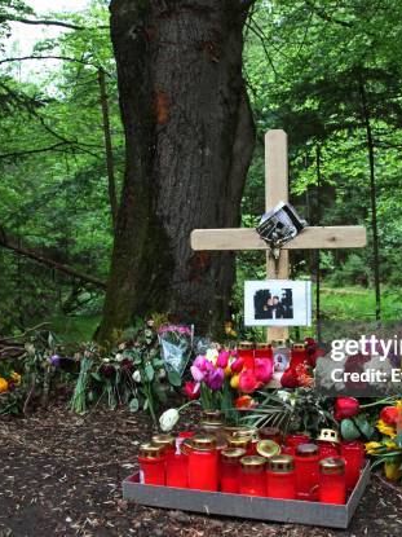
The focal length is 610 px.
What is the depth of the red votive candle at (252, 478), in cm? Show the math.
Opposite edges: (253, 455), (252, 495)
True size ≈ 17.1 cm
Apparent size = √((253 − 252)² + (495 − 455)²) = 40 px
Distance from the camera = focal length × true size ÷ apparent size = 610 × 17.1 ÷ 40 = 260.8 cm
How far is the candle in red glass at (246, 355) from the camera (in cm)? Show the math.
Opposite edges: (246, 341), (246, 368)
True size ≈ 15.4 cm
Apparent size = 368 − 341 = 27 px
Distance from the camera = focal length × true size ÷ apparent size = 610 × 15.4 ÷ 27 = 347.9 cm
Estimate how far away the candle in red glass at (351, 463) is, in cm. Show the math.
Opposite edges: (343, 442), (351, 490)
True size ≈ 22.0 cm
Apparent size = √((351 − 343)² + (490 − 442)²) = 49 px
Distance from the camera = focal length × true size ÷ apparent size = 610 × 22.0 ÷ 49 = 273.9 cm
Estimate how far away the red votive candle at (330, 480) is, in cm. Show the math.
Opposite edges: (332, 456), (332, 504)
True size ≈ 19.3 cm
Apparent size = 504 − 456 = 48 px
Distance from the camera = focal length × true size ÷ apparent size = 610 × 19.3 ÷ 48 = 245.3 cm
